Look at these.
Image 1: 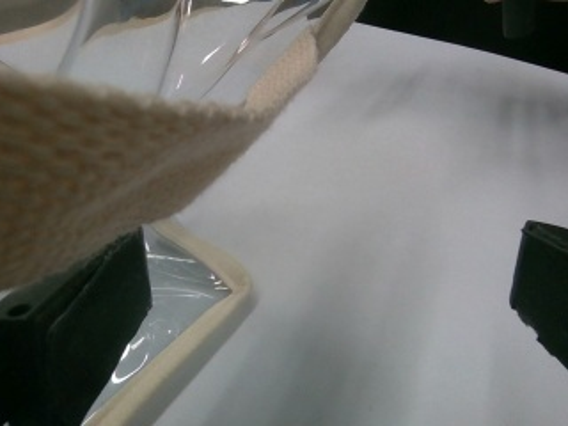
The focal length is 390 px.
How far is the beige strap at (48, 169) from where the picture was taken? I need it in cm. 3.6 cm
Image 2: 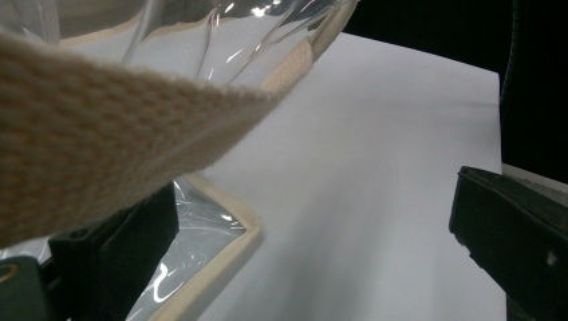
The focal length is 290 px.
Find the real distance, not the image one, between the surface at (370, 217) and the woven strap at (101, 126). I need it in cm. 18.8 cm
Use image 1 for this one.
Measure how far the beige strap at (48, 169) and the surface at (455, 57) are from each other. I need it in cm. 55.0 cm
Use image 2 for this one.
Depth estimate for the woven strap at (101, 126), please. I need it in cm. 3.3 cm
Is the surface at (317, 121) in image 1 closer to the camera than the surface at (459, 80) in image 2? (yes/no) yes
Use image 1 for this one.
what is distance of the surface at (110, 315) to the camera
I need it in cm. 7.6 cm
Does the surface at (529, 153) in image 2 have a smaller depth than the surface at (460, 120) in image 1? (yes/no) no
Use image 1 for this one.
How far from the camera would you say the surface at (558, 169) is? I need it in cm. 29.6 cm
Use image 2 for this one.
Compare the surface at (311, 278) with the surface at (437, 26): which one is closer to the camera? the surface at (311, 278)
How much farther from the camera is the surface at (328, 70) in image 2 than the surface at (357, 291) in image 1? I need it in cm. 22.0 cm
